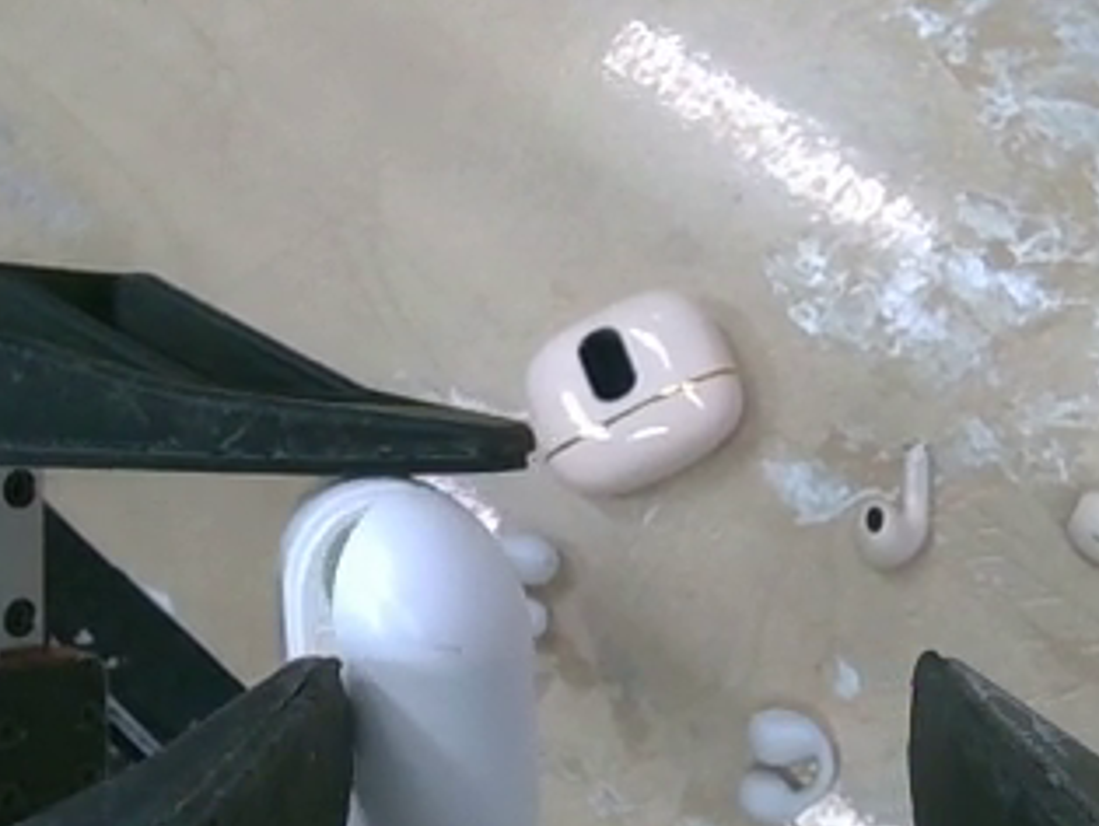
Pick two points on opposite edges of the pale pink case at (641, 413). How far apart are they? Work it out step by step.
True span: about 4.2 cm
Edge pixels: (597, 317), (669, 472)
Apparent span = sqrt((669 - 597)^2 + (472 - 317)^2) = 171 px
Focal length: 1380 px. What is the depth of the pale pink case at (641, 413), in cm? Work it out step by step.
Distance from the camera = focal length * true span / apparent span = 1380 * 4.2 / 171 = 33.9 cm
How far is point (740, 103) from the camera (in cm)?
35.6
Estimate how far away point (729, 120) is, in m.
0.357
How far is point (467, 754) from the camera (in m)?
0.155
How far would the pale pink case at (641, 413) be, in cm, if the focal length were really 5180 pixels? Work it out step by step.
Distance from the camera = focal length * true span / apparent span = 5180 * 4.2 / 171 = 127.2 cm
